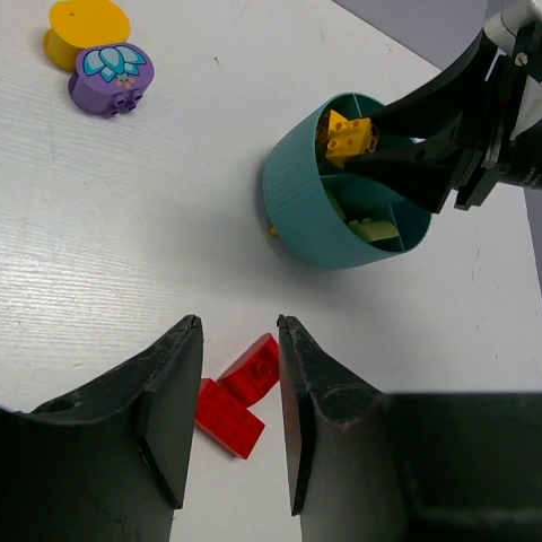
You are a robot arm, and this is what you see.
Q: Straight-line check: does the purple two-by-four brick at (112, 76) lie within 0.5 meters of the fingertips? Return a boolean.
A: True
Q: Say left or right: where is the gripper relative to the yellow block at (81, 23) in the picture?
A: Right
Q: Would the fingertips end up short of the yellow block at (81, 23) if the gripper moved forward exactly 0.36 meters? Return a boolean.
A: False
